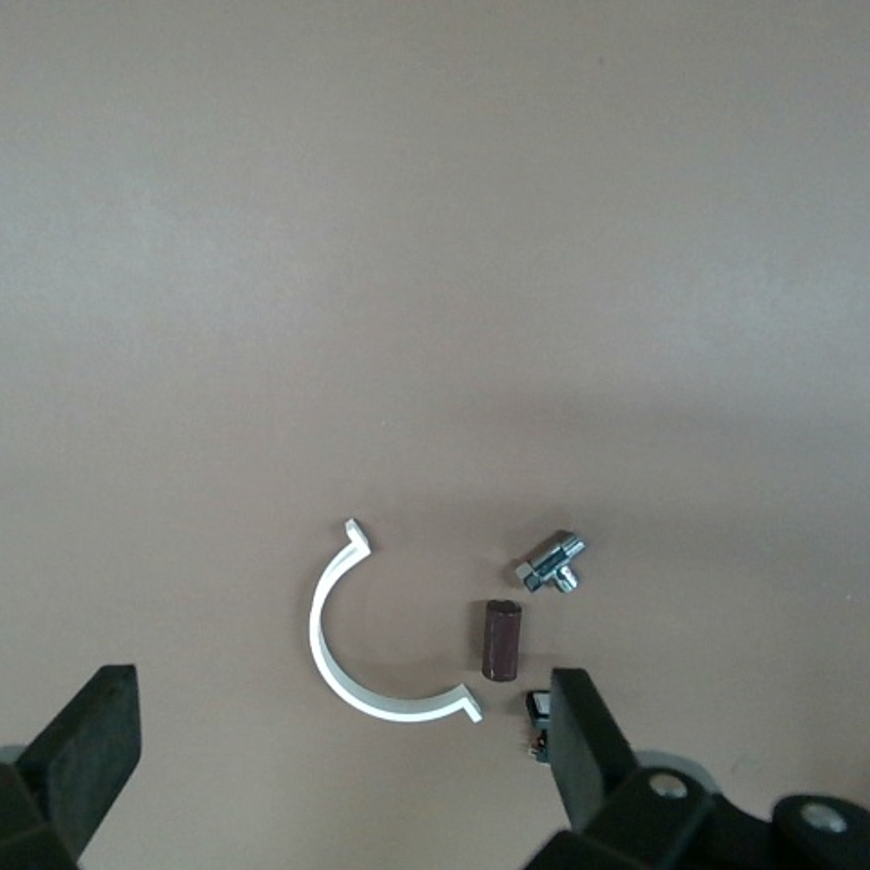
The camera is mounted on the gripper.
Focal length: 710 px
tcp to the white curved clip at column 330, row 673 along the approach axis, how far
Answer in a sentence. In the gripper's forward direction, the gap from the tips to the white curved clip at column 330, row 673 measures 15.6 inches.
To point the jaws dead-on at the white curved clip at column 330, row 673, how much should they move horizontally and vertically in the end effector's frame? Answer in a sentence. To center the white curved clip at column 330, row 673 on the tool axis, the gripper moves 1.5 inches to the left and 6.4 inches down.
